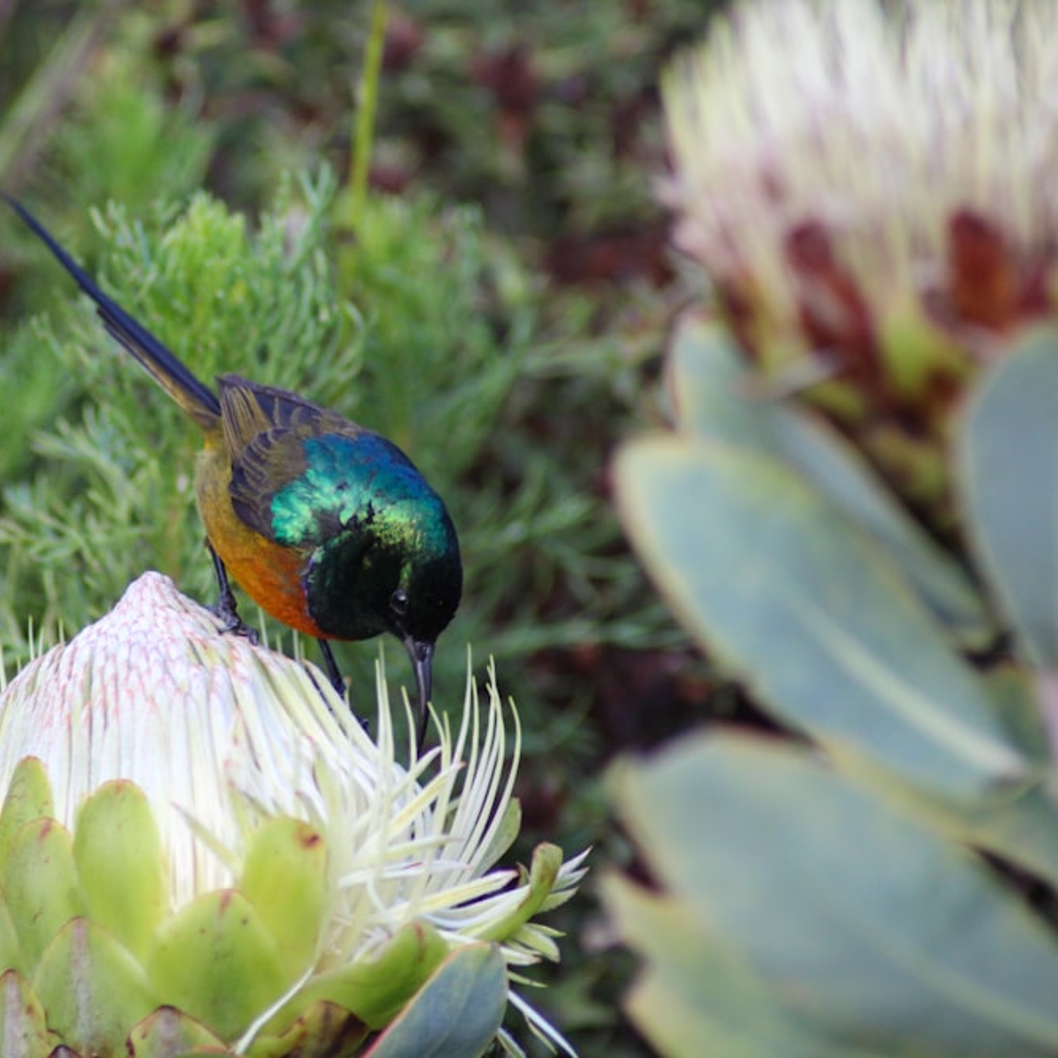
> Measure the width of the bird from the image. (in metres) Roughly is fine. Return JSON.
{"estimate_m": 0.05}
